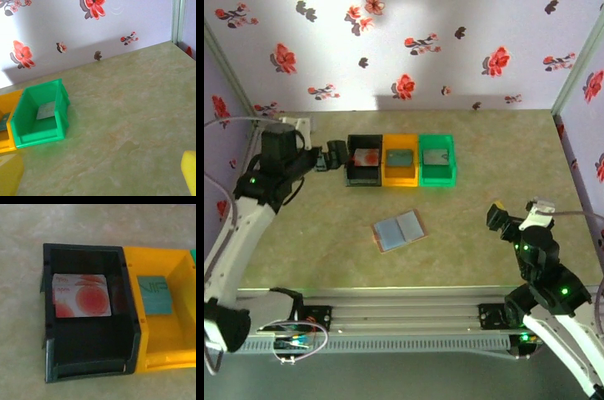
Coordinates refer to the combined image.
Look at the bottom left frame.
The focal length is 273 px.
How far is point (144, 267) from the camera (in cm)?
46.2
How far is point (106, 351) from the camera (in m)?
0.401
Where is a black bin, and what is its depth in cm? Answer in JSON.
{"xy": [93, 351], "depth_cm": 39.6}
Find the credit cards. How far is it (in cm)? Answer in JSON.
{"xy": [154, 295], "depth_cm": 47.0}
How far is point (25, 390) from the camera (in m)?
0.351
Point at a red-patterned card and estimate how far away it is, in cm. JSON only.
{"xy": [82, 295], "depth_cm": 42.9}
